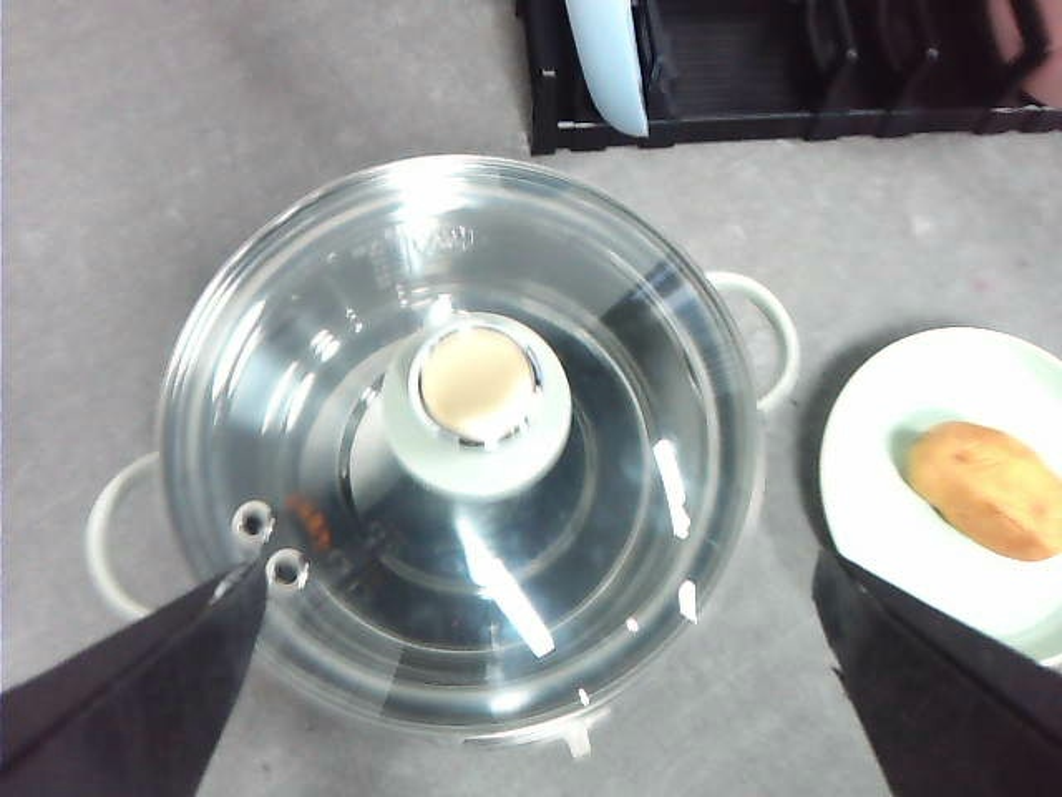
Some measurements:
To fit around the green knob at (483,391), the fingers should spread 7 centimetres.
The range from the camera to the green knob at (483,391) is 26 centimetres.
